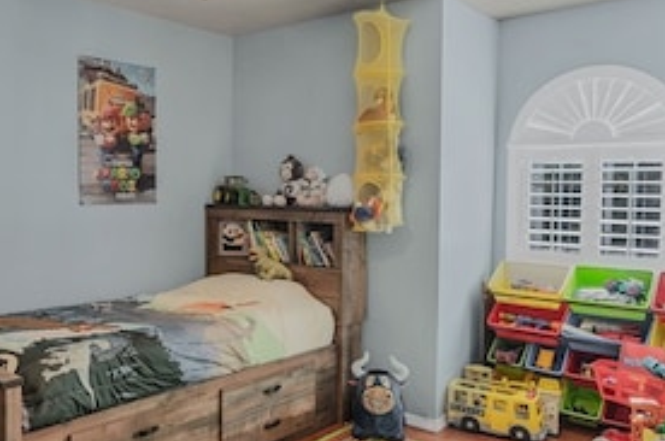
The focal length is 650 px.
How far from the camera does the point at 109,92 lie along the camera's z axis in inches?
148

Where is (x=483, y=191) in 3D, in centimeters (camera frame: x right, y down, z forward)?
(92, -19, 438)

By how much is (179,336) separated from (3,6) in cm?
196

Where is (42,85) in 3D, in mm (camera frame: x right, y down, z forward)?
(-1620, -751, 3376)

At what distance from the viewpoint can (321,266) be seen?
400 centimetres

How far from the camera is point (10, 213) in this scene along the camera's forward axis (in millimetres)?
3267

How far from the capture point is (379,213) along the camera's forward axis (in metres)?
3.80

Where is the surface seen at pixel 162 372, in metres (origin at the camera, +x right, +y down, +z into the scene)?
(-0.76, 0.67, 2.79)

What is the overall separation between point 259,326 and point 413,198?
47.0 inches

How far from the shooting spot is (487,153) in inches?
174

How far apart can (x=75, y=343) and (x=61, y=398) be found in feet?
0.94

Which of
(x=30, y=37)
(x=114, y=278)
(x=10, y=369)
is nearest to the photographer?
(x=10, y=369)

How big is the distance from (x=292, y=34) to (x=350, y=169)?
1.02 meters

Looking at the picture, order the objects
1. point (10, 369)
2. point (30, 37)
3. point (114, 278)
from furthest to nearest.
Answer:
point (114, 278), point (30, 37), point (10, 369)

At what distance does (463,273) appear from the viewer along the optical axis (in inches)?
163

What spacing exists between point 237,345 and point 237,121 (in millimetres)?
1991

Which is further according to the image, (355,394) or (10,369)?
(355,394)

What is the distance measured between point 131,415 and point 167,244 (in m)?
1.73

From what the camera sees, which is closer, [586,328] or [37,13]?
[37,13]

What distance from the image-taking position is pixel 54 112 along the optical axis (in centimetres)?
345

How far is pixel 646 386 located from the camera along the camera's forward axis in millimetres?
3657

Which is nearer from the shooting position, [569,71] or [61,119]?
[61,119]

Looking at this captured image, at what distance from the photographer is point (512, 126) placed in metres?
4.45
